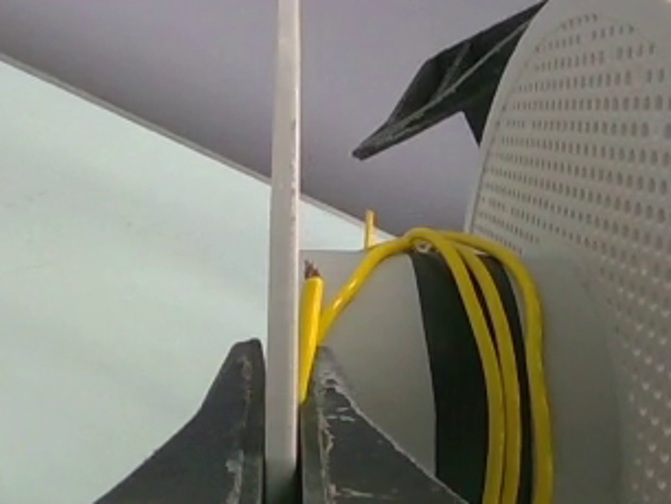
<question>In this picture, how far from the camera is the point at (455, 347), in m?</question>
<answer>0.163 meters</answer>
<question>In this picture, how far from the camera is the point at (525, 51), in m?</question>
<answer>0.217 meters</answer>
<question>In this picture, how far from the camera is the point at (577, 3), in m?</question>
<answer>0.184 meters</answer>
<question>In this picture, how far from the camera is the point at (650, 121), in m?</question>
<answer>0.152 meters</answer>
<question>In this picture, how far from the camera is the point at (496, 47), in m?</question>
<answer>0.358 meters</answer>
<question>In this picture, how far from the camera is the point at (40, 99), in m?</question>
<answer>0.864 meters</answer>
